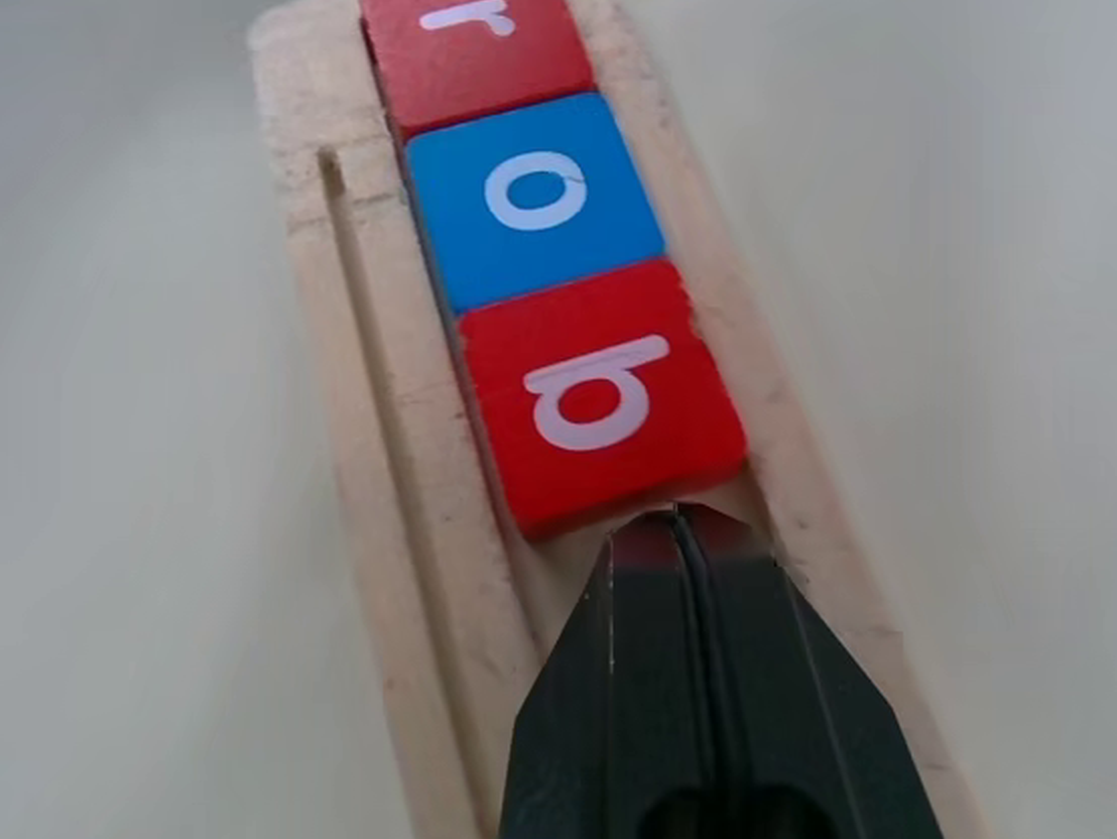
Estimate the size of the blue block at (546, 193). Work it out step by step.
Real span ≈ 3.0 cm
Edges: (422, 230), (635, 167)
Apparent span = √((635 - 422)² + (230 - 167)²) = 222 px
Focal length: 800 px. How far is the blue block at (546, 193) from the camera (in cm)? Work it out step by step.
Depth = focal length × real span / apparent span = 800 × 3.0 / 222 = 10.8 cm
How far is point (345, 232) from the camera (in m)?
0.113
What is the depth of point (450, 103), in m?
0.113
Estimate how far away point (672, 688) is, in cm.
6.3
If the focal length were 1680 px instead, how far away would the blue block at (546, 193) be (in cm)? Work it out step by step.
Depth = focal length × real span / apparent span = 1680 × 3.0 / 222 = 22.7 cm
